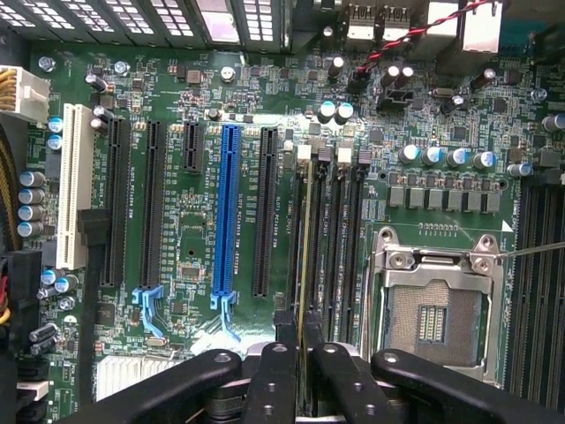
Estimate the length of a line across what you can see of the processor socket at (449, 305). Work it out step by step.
Physical size ≈ 7.0 cm
Opposite edges: (378, 301), (501, 309)
Size in the image = √((501 − 378)² + (309 − 301)²) = 123 px
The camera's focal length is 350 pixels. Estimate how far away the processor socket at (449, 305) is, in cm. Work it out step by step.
Depth = focal length × physical size ÷ size in the image = 350 × 7.0 ÷ 123 = 19.9 cm
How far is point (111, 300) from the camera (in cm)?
19.5
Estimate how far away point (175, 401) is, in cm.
8.4
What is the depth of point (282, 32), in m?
0.169
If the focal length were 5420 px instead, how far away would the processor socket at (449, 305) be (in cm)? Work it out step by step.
Depth = focal length × physical size ÷ size in the image = 5420 × 7.0 ÷ 123 = 308.5 cm
